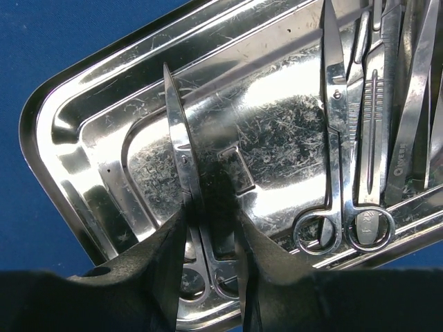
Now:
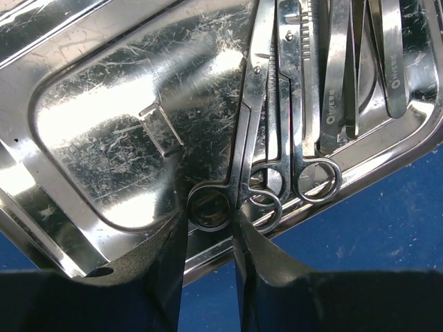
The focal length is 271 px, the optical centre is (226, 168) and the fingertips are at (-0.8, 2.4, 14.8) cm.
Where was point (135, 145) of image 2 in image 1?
[211, 183]
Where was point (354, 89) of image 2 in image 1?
[427, 144]
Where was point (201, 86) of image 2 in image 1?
[278, 133]
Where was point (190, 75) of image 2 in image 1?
[269, 123]
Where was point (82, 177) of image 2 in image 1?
[160, 208]
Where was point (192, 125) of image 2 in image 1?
[266, 168]
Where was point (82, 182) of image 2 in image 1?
[159, 212]
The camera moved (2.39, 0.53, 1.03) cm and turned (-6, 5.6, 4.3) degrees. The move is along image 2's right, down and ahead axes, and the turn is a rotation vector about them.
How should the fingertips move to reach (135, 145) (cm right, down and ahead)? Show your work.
In image 1: (211, 183)
Lens distortion: small
Without the rotation = (211, 183) rotated by (6, -5.6, -4.3) degrees = (184, 157)
Shift in x = 184 − 135 = 49 px
Pixels from centre = 184 − 226 = -42 px
Depth = (focal length × move right − pixels from centre × move ahead) / shift = (271 × 2.39 − (-42) × 1.03) / 49 = (647.69 − (-43.26)) / 49 = 690.95 / 49 = 14.1 cm
Right of the camera = (x − centre x) × depth / focal length = (135 − 226) × 14.1 / 271 = -4.7 cm
Down from the camera = (y − centre y) × depth / focal length = (145 − 168) × 14.1 / 271 = -1.2 cm
From the fingertips = (right, down, depth) − fingertips = (-4.7, -1.2, 14.1) − (-0.8, 2.4, 14.8) = (-3.9, -3.6, -0.7) cm
Between the fingers? no
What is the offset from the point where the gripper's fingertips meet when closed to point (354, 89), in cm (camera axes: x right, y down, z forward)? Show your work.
In image 1: (427, 144)
Lens distortion: small
Without the rotation = (427, 144) rotated by (6, -5.6, -4.3) degrees = (388, 104)
Shift in x = 388 − 354 = 34 px
Pixels from centre = 388 − 226 = 162 px
Depth = (focal length × move right − pixels from centre × move ahead) / shift = (271 × 2.39 − 162 × 1.03) / 34 = (647.69 − 166.86) / 34 = 480.83 / 34 = 14.1 cm
Right of the camera = (x − centre x) × depth / focal length = (354 − 226) × 14.1 / 271 = 6.7 cm
Down from the camera = (y − centre y) × depth / focal length = (89 − 168) × 14.1 / 271 = -4.1 cm
From the fingertips = (right, down, depth) − fingertips = (6.7, -4.1, 14.1) − (-0.8, 2.4, 14.8) = (7.5, -6.5, -0.7) cm
Between the fingers? no
